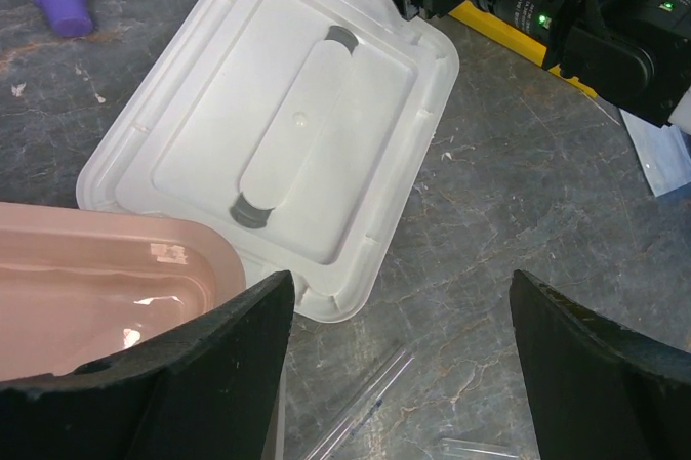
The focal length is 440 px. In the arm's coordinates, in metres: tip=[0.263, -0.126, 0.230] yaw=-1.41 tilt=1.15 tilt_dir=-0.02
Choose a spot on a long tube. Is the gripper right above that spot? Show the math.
Long tube: pixel (365, 404)
Going straight down, the gripper lands at: (300, 309)
Gap right in the picture ≈ 0.056 m
Gap up in the picture ≈ -0.074 m
Picture right, in the arm's axes = (cos(yaw), sin(yaw)) = (cos(-1.41), sin(-1.41)) = (0.160, -0.987)
Picture up, in the arm's axes = (-sin(yaw), cos(yaw)) = (0.987, 0.160)
Move = gap right × picture right + gap up × picture up = 0.056 × (0.160, -0.987) + (-0.074) × (0.987, 0.160) = (-0.064, -0.067) m
Goal = tip + move = (0.263, -0.126) + (-0.064, -0.067) = (0.199, -0.193) m
Distance to move = √((-0.064)² + (-0.067)²) = 0.093 m
Lined up (within 0.02 m)? 0.093 ≥ 0.02, so no
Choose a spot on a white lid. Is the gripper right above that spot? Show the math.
White lid: pixel (280, 116)
Going straight down, the gripper lands at: (300, 309)
Gap right in the picture ≈ -0.025 m
Gap up in the picture ≈ 0.157 m
Picture right, in the arm's axes = (cos(yaw), sin(yaw)) = (cos(-1.41), sin(-1.41)) = (0.160, -0.987)
Picture up, in the arm's axes = (-sin(yaw), cos(yaw)) = (0.987, 0.160)
Move = gap right × picture right + gap up × picture up = -0.025 × (0.160, -0.987) + 0.157 × (0.987, 0.160) = (0.151, 0.050) m
Goal = tip + move = (0.263, -0.126) + (0.151, 0.050) = (0.414, -0.076) m
Distance to move = √(0.151² + 0.050²) = 0.159 m
Lined up (within 0.02 m)? 0.159 ≥ 0.02, so no
